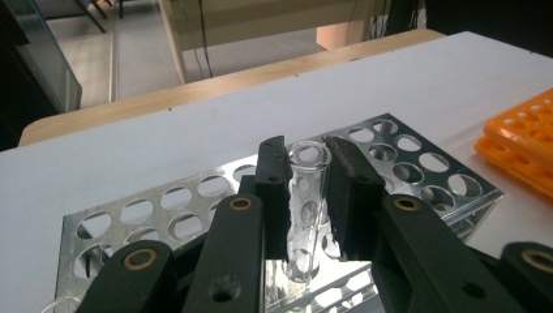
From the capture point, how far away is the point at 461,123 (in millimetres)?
341

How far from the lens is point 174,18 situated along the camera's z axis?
1350mm

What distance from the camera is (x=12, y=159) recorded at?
32.2 cm

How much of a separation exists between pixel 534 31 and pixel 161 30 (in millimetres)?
2848

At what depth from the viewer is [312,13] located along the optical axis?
59.81 inches

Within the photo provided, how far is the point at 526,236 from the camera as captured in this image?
229mm

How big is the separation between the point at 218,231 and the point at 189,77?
5.549ft

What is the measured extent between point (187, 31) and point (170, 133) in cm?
123.5

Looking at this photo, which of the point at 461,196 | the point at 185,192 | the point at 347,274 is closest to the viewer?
the point at 347,274

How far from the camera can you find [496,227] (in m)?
0.235

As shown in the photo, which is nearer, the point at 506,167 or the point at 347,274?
the point at 347,274

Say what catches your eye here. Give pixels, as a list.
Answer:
- clear glass tube (304, 201)

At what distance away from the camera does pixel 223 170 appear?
0.191 meters

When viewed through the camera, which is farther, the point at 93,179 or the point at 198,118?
the point at 198,118

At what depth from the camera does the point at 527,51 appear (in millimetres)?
482

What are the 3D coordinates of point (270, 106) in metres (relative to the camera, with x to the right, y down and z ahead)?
(-0.008, -0.068, 0.385)

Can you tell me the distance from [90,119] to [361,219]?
45.0 centimetres

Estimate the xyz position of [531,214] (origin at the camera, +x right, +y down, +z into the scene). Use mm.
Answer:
(221, 50, 244)
